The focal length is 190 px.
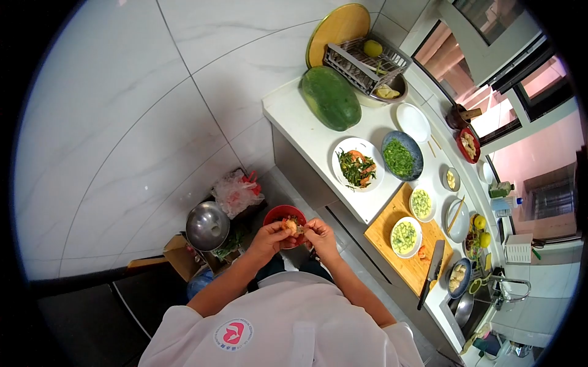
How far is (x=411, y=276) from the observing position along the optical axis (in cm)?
60.4

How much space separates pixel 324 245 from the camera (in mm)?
434

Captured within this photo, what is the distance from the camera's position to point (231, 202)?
2.877ft

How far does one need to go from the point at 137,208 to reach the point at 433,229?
117.9 centimetres

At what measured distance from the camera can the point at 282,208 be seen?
4.128ft

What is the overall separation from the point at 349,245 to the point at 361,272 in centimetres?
32.5

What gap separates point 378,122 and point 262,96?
0.477 m

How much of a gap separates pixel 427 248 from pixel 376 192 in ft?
1.121

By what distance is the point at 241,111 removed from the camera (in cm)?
61.2

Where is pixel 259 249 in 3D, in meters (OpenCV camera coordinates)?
(-0.103, 0.136, 0.428)

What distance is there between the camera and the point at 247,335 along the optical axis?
6.72 inches

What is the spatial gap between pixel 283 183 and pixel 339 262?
1146 mm

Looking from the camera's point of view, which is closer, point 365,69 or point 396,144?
point 365,69

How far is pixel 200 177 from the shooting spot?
87.7 centimetres

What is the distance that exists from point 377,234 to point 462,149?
23.16 inches

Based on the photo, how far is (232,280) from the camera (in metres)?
0.375

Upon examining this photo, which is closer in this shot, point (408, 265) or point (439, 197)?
point (408, 265)

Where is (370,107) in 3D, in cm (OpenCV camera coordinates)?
(29.4, -36.8, 71.7)

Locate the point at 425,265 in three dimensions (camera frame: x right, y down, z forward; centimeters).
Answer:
(51.5, 30.8, 62.1)

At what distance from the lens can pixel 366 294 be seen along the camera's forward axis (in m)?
0.376
